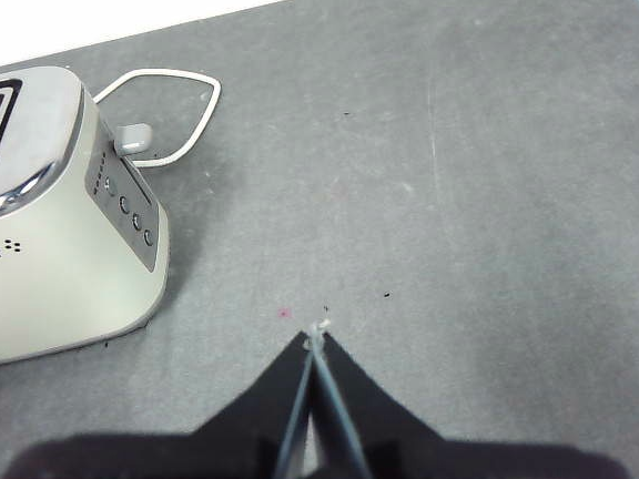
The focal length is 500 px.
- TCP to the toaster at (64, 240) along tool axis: 197 mm.
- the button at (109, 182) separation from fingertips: 287 mm.
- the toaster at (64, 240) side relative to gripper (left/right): Left.
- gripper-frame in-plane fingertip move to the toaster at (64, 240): 170 mm left, 46 mm down.
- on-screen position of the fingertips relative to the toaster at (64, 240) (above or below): Below.
